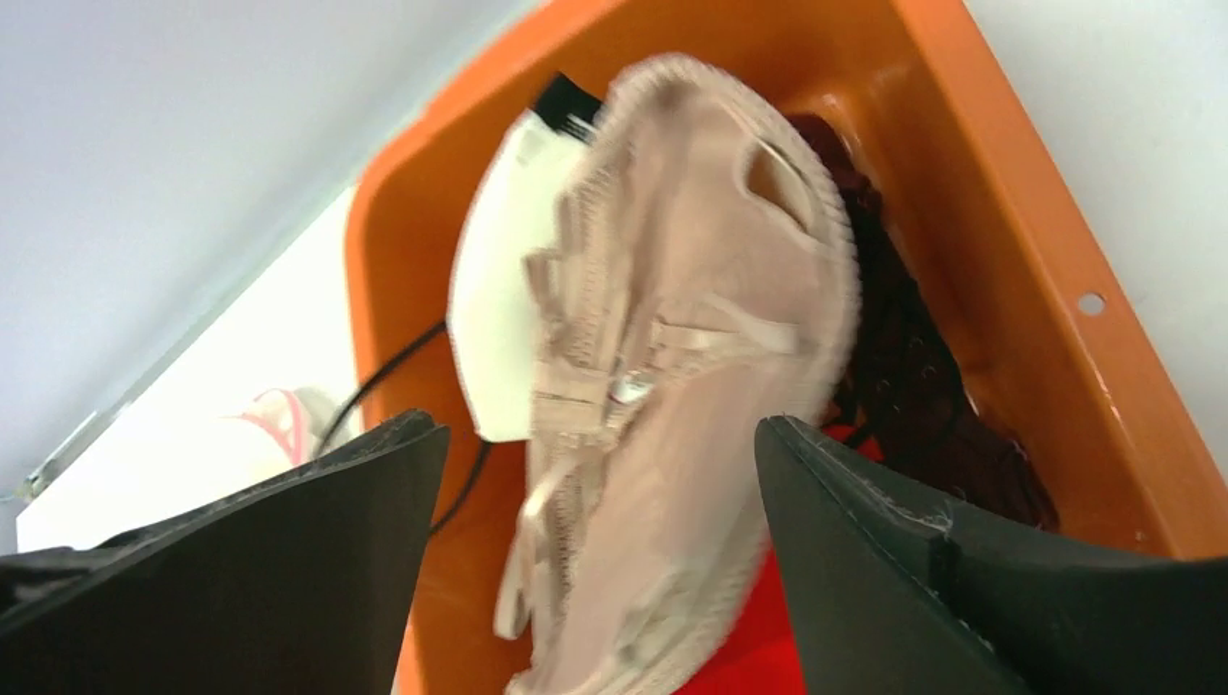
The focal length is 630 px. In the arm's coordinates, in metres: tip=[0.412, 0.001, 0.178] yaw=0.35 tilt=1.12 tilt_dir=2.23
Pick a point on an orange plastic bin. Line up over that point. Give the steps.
Orange plastic bin: at (881, 64)
Spot straight below the gripper: (798, 434)
Offset right in the image: about 0.055 m
Offset up in the image: about 0.141 m
Image right, in the arm's axes = (cos(yaw), sin(yaw)) = (cos(0.35), sin(0.35)) = (0.939, 0.343)
Image up, in the arm's axes = (-sin(yaw), cos(yaw)) = (-0.343, 0.939)
Move = offset right * image right + offset up * image up = 0.055 * (0.939, 0.343) + 0.141 * (-0.343, 0.939) = (0.003, 0.151) m
Target = tip + move = (0.412, 0.001) + (0.003, 0.151) = (0.415, 0.152) m
Distance to move = sqrt(0.003^2 + 0.151^2) = 0.151 m
Lined up to begin with (within 0.02 m)? 0.151 >= 0.02, so no
